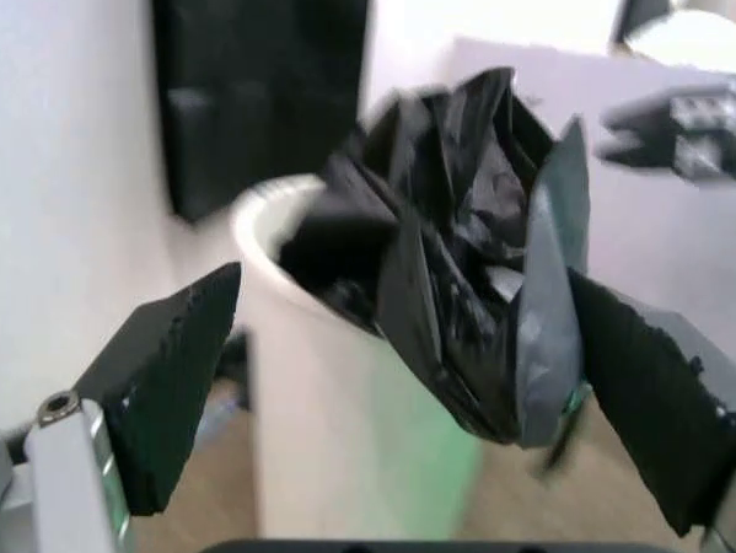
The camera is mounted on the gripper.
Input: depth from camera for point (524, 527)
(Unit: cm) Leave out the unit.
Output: 49.0
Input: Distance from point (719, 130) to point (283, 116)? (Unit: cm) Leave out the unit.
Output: 43.7
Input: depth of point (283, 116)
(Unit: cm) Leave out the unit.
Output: 52.1
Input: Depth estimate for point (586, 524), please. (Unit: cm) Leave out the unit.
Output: 50.3
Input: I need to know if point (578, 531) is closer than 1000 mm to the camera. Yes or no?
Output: Yes
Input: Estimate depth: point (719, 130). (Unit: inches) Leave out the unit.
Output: 10.8
